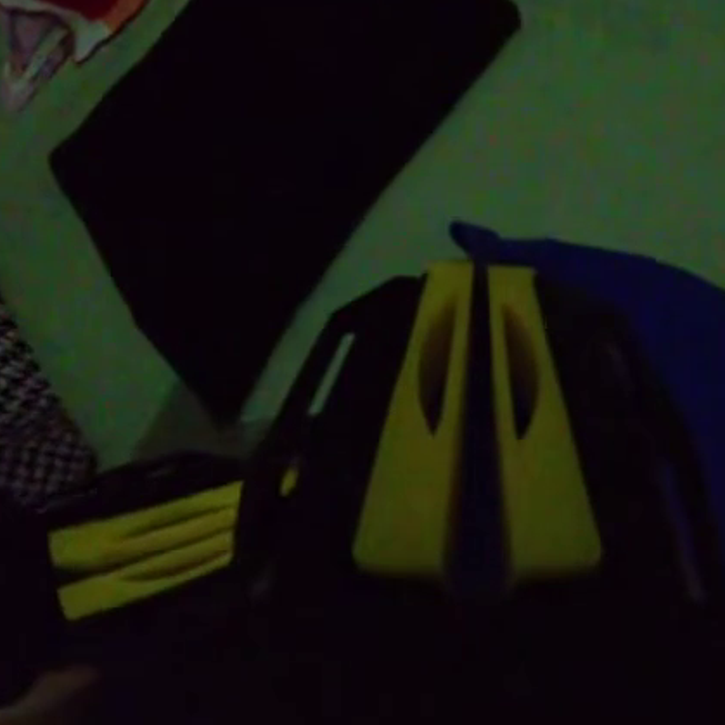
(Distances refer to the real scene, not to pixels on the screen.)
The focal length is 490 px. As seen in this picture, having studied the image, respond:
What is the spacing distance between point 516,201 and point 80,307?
422 mm

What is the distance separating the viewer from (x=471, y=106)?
34.4 cm

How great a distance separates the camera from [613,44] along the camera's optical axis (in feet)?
1.024

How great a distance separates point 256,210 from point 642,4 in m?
0.391

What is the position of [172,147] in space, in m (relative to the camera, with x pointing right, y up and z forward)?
(-0.184, 0.187, 0.412)

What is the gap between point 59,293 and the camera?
46.9cm

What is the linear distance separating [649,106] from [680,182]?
2.84 inches

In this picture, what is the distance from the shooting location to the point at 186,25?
42.9cm

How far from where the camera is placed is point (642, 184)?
0.297m

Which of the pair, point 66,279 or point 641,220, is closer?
point 641,220

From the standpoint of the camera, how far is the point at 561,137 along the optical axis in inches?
12.59

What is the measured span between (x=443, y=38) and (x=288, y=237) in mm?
214

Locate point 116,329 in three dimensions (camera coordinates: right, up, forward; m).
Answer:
(-0.232, 0.024, 0.439)

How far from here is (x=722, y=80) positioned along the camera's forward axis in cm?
27.9

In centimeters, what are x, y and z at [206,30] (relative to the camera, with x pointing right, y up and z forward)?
(-17.7, 32.1, 41.6)

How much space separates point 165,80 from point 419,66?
0.858ft

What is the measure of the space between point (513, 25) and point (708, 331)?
0.305 metres

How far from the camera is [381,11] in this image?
364mm

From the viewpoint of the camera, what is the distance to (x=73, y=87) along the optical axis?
0.481m

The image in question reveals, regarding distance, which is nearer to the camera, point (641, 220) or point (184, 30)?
point (641, 220)
